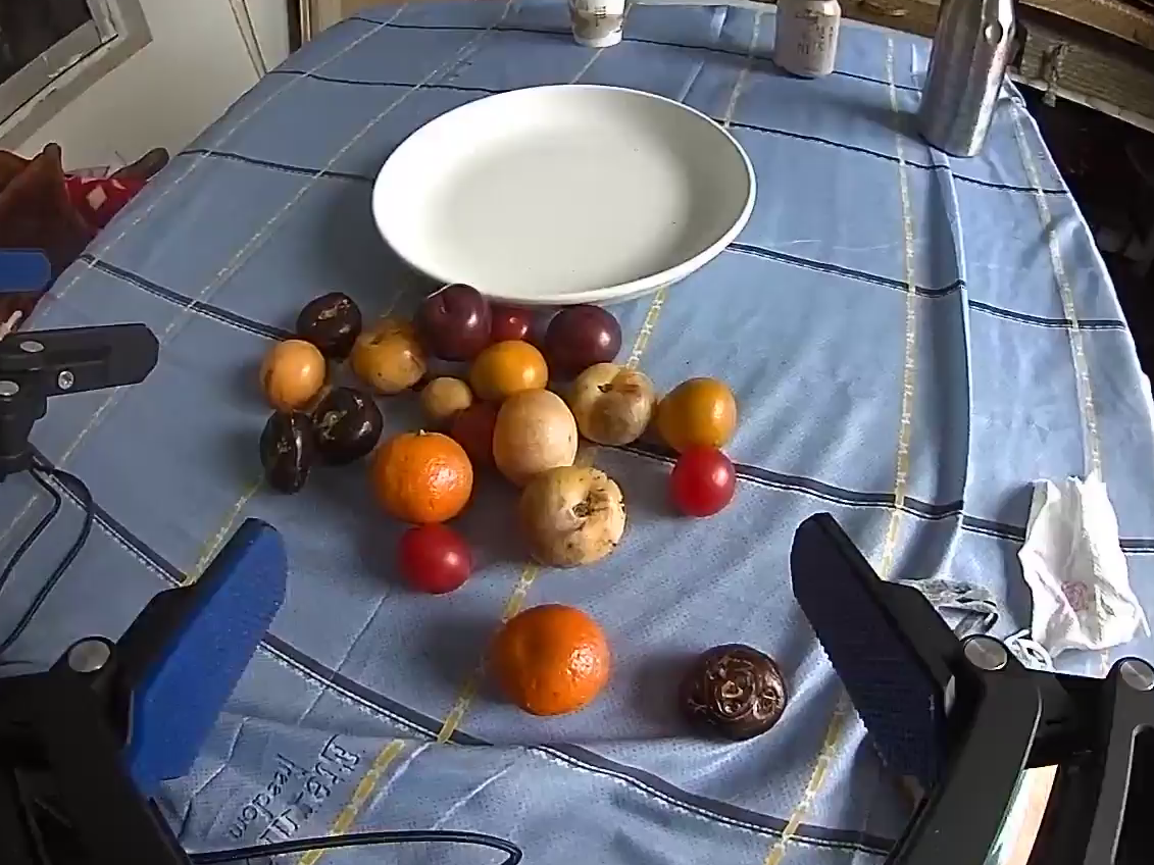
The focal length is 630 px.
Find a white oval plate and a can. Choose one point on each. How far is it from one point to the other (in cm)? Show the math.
White oval plate: at (569, 191), depth: about 43.9 cm
Can: at (807, 15), depth: about 50.8 cm
Offset across the image: about 31.4 cm
Depth offset = 50.8 - 43.9 = 6.9 cm
Distance = sqrt(offset across the image^2 + depth offset^2) = sqrt(31.4^2 + 6.9^2) = 32.1 cm
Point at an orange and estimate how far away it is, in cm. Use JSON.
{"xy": [547, 660], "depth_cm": 21.0}
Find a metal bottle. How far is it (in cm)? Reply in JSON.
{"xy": [972, 48], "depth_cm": 39.2}
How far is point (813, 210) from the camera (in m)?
0.42
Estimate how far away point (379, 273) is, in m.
0.41
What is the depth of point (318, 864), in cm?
17.7
